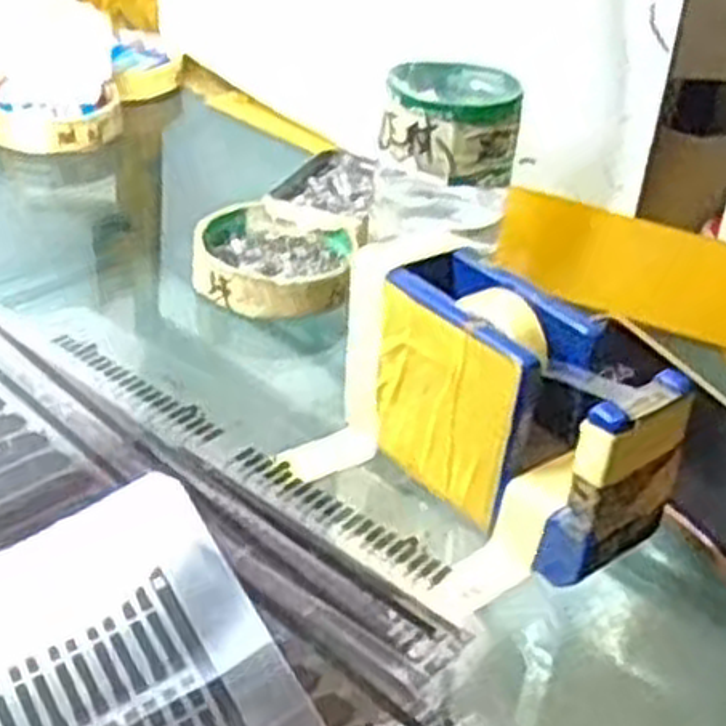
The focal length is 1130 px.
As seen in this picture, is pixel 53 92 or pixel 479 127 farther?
pixel 53 92

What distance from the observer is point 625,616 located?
65.6 cm

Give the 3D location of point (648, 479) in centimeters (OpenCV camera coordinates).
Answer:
(10.2, 4.2, 40.3)

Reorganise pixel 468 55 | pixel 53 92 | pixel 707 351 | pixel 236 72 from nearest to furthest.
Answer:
pixel 707 351, pixel 468 55, pixel 53 92, pixel 236 72

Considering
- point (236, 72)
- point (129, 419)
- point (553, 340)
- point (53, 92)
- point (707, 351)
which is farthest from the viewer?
point (236, 72)

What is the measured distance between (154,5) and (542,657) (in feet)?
1.939

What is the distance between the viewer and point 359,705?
0.358 meters

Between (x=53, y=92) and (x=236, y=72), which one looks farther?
(x=236, y=72)

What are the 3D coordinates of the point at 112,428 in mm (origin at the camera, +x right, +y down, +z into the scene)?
(-103, 27, 468)

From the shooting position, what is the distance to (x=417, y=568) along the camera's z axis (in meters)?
0.416

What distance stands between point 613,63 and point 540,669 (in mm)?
300

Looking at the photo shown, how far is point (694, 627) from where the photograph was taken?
640 millimetres

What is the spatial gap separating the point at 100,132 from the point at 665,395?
17.66 inches

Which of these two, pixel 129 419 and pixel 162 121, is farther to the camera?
pixel 162 121

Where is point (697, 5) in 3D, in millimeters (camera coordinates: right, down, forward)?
(173, -184, 585)

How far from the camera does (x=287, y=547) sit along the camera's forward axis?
416 mm

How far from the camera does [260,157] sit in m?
0.883

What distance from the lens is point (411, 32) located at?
69.0 centimetres

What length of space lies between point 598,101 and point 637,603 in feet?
0.937

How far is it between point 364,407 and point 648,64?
0.738 feet

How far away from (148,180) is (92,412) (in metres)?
0.469

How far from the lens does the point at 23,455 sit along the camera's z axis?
17.63 inches

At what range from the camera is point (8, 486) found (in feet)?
1.416
